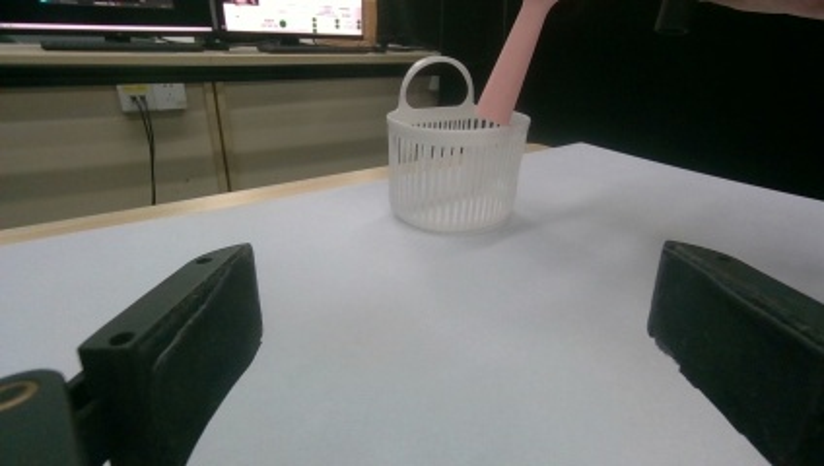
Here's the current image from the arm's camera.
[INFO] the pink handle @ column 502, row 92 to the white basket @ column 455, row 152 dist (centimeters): 6.6
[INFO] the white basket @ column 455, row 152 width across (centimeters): 11.7
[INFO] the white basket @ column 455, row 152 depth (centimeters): 33.6
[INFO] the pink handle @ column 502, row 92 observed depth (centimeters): 34.6
